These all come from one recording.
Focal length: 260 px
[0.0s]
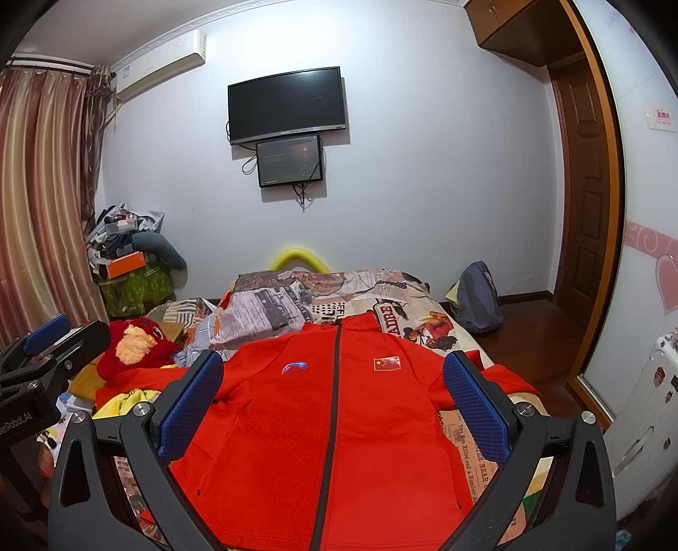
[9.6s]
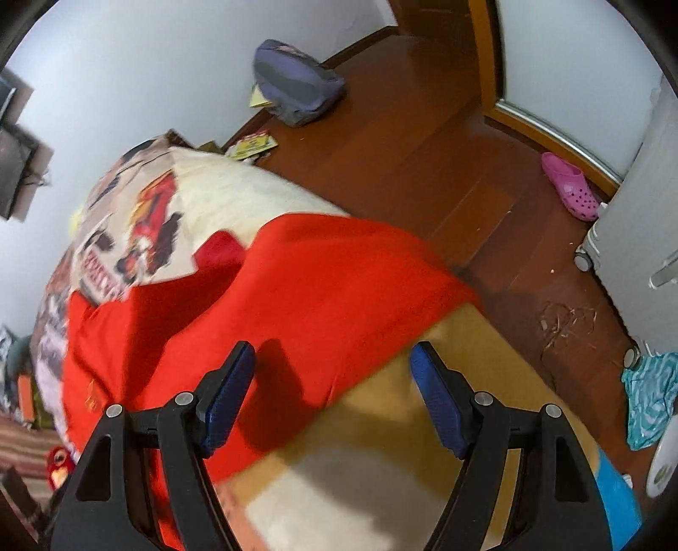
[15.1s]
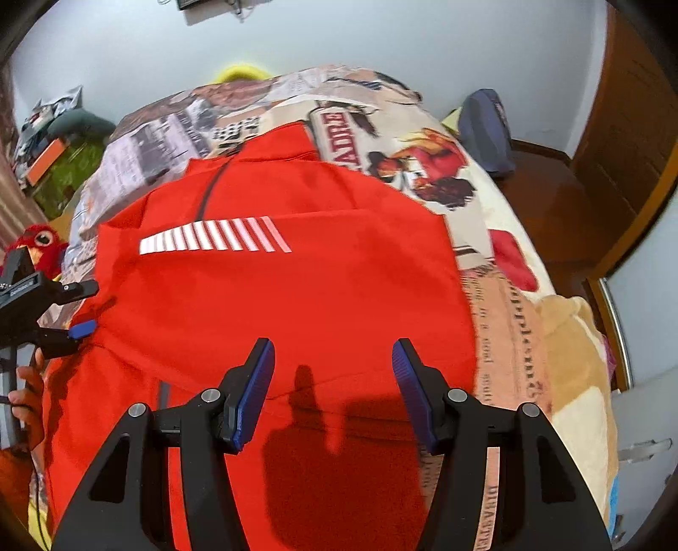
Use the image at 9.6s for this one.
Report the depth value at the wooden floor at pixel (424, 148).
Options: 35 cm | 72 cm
72 cm
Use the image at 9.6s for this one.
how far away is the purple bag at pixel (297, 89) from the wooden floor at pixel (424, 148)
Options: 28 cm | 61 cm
61 cm
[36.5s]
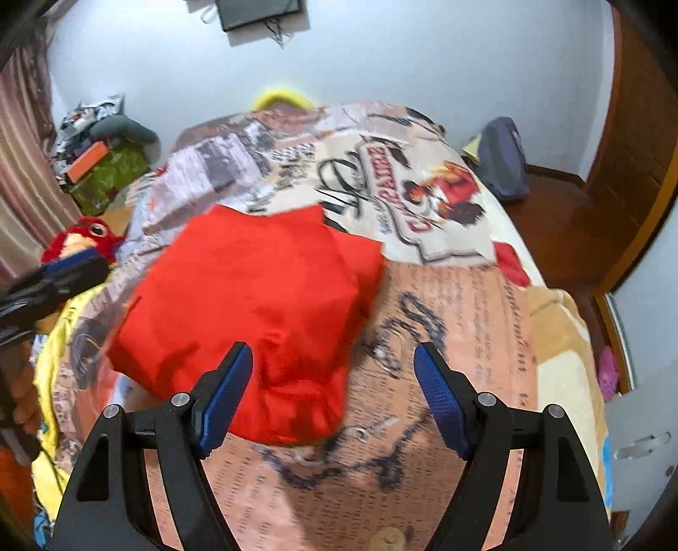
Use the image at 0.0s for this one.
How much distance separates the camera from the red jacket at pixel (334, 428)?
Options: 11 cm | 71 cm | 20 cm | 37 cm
37 cm
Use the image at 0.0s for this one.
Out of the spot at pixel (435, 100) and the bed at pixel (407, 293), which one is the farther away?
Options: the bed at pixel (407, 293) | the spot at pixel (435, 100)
the spot at pixel (435, 100)
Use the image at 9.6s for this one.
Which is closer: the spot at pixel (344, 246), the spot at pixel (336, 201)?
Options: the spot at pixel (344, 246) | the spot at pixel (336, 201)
the spot at pixel (344, 246)
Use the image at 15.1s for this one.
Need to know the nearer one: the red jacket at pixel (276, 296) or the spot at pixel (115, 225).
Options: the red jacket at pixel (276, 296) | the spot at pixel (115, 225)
the red jacket at pixel (276, 296)
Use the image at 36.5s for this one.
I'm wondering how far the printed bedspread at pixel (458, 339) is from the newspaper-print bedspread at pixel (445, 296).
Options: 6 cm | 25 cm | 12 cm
6 cm
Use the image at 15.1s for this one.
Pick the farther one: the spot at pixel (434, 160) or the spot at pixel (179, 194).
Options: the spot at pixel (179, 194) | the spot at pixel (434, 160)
the spot at pixel (434, 160)
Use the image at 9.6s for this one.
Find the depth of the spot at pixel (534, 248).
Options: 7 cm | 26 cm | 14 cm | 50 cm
50 cm
